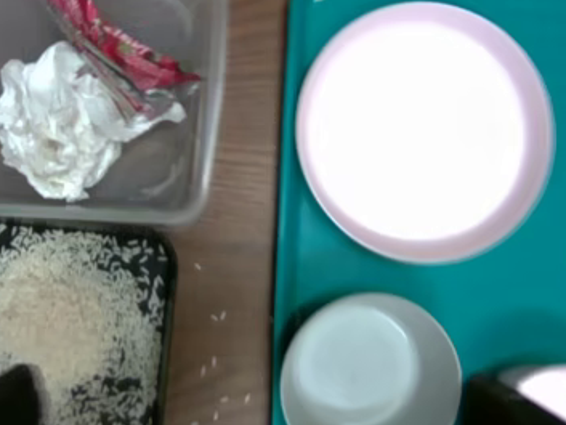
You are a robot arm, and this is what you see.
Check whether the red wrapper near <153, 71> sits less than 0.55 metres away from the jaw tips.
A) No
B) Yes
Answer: B)
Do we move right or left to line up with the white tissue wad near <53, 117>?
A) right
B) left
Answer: B)
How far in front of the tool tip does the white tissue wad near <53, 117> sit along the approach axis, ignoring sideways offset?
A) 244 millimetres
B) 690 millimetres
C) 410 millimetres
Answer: A)
